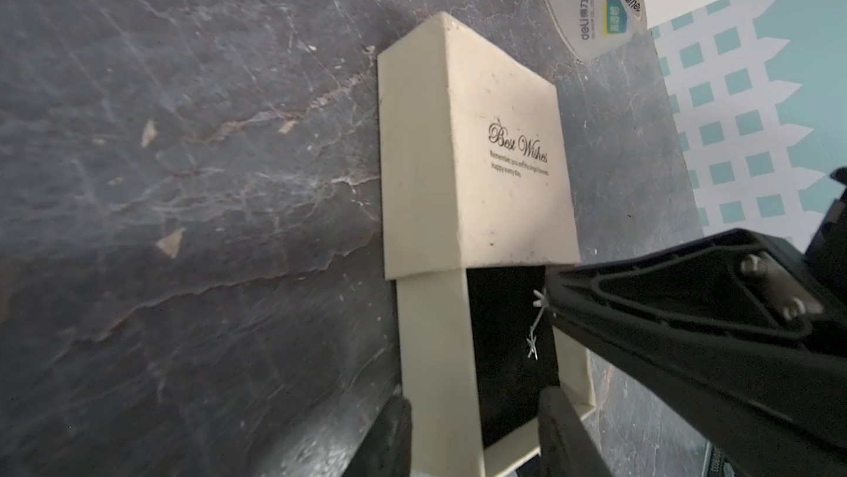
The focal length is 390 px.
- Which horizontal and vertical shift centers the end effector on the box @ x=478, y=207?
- 0.2cm to the right / 2.9cm up
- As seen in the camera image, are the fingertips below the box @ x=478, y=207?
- yes
